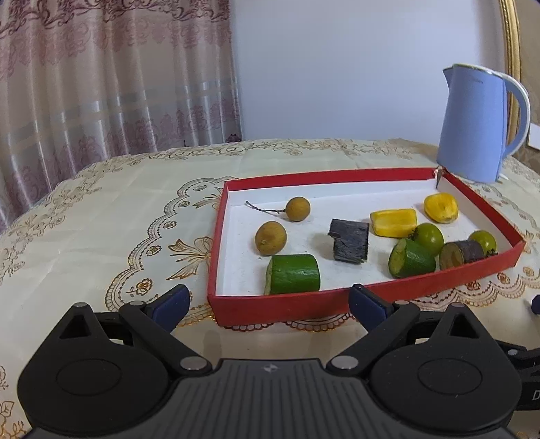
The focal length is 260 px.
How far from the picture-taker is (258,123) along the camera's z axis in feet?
4.185

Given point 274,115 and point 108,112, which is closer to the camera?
point 108,112

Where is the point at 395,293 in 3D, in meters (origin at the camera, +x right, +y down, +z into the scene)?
(0.091, 0.053, 0.166)

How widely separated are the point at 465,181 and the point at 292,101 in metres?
0.956

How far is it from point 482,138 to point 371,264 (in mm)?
395

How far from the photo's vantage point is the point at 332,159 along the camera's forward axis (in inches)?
18.22

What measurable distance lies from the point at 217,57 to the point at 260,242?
3.994 ft

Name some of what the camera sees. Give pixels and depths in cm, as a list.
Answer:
- blue electric kettle [477,123]: 34.4 cm
- shallow red tray [272,307]: 16.2 cm
- cream tablecloth [99,220]: 31.9 cm

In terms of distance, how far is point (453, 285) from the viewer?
0.175m

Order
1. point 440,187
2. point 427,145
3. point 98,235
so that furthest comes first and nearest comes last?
1. point 427,145
2. point 440,187
3. point 98,235

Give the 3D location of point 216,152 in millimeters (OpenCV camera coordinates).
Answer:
(-115, -146, 539)

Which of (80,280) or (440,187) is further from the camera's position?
(440,187)

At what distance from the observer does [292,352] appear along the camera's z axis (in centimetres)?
15.4

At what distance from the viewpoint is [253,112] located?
1.253m

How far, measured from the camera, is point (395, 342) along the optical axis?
2.72 inches

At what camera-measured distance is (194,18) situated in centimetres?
87.0

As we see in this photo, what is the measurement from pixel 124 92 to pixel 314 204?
0.864m

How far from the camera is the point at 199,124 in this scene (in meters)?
1.129
